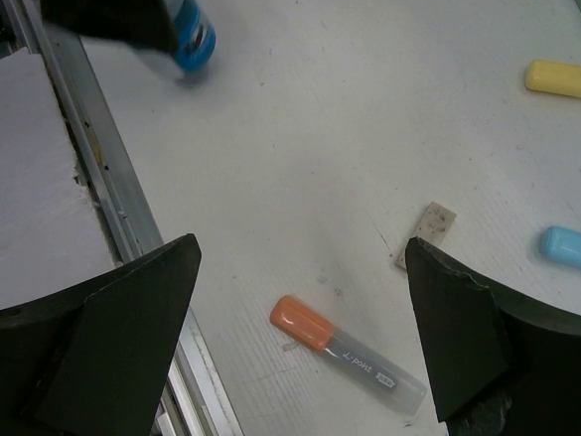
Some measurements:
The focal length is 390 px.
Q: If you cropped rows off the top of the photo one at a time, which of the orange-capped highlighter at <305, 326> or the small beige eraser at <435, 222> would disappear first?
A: the small beige eraser
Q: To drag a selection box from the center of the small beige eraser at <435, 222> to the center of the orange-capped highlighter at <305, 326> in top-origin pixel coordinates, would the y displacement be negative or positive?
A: positive
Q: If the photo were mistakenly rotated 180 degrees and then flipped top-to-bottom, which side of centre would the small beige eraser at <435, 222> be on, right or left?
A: left
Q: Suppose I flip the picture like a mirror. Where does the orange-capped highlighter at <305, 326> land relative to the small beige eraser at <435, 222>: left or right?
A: right
